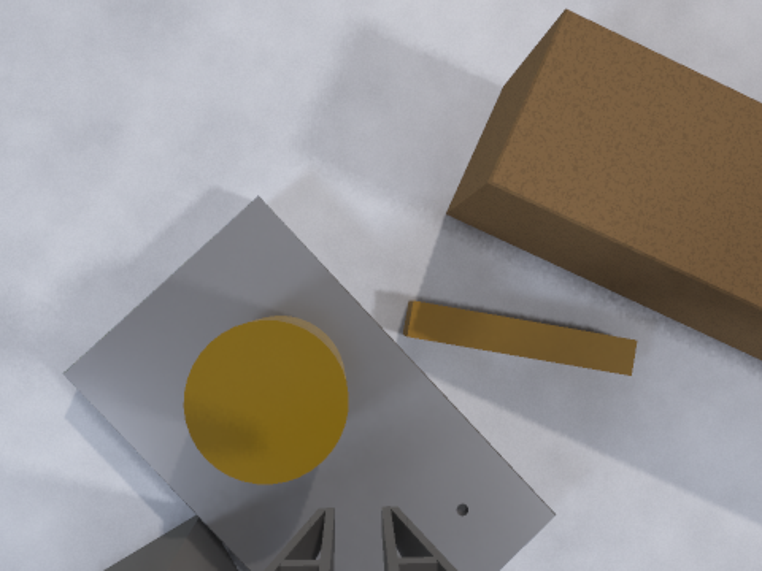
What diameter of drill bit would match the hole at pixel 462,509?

about 0.2 inches

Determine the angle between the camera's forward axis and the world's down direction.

about 4°

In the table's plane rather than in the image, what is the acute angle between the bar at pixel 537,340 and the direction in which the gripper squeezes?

about 11°

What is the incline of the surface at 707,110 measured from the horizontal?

about 0°

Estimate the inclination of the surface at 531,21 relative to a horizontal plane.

about 0°

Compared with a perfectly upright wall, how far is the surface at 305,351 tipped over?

about 90°

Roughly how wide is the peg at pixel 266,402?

about 1.9 inches

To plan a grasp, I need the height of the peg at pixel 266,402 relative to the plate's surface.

about 1.9 inches

